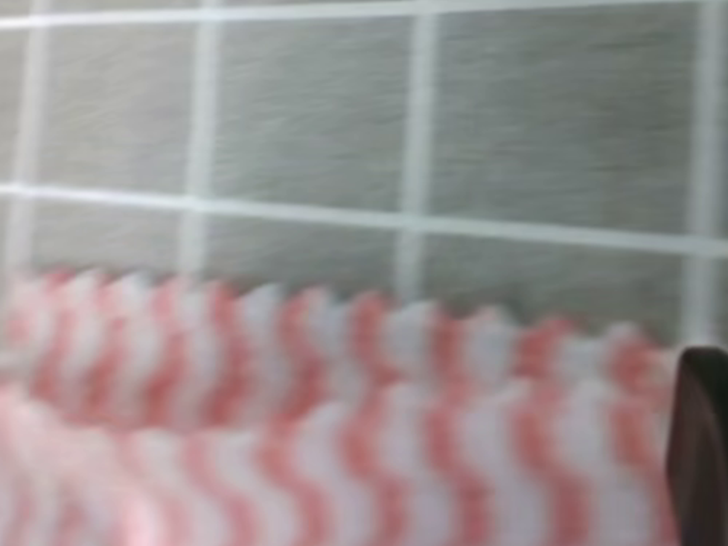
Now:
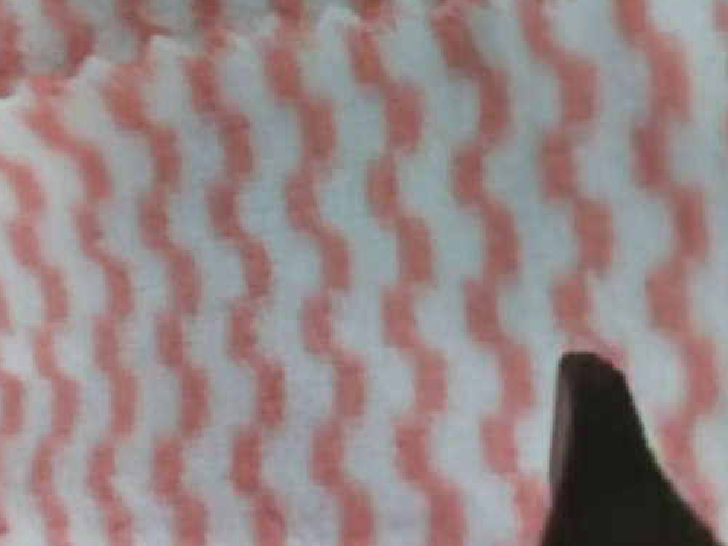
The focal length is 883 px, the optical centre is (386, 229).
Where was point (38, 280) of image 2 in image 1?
out of view
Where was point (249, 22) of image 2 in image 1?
[486, 375]
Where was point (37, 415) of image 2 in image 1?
out of view
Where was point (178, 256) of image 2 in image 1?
out of view
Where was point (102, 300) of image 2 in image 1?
out of view
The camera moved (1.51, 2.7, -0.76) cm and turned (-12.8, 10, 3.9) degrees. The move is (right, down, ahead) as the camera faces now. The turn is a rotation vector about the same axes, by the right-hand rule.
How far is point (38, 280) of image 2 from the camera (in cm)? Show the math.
Same point in image 1: out of view, so can't triangulate
Depth: about 17.5 cm
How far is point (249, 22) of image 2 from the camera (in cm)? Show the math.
Same point in image 1: (486, 375)
Lens distortion: small
Without the rotation = (486, 375) rotated by (12.8, -10, -3.9) degrees = (333, 174)
Shift in y = 174 - 22 = 152 px
Pixels from centre = 174 - 229 = -55 px
Depth = (focal length * move down - pixels from centre * move ahead) / shift = (883 * 2.7 - (-55) * (-0.76)) / 152 = (2384.1 - 41.8) / 152 = 2342.3 / 152 = 15.4 cm
